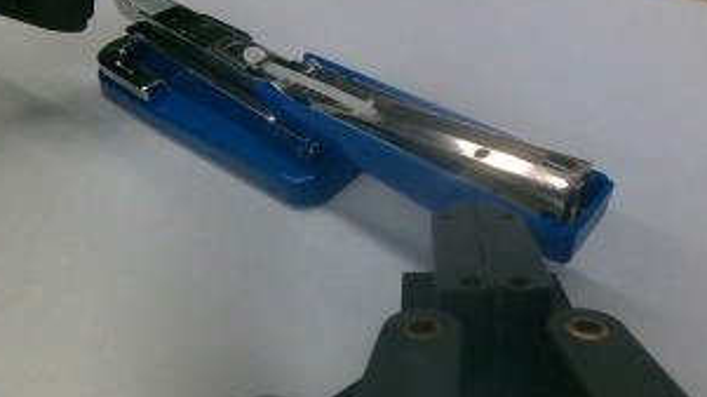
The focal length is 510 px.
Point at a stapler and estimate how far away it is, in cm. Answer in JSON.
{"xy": [297, 123], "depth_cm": 16.2}
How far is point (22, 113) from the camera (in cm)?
20.9
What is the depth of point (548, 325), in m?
0.069
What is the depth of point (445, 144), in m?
0.134
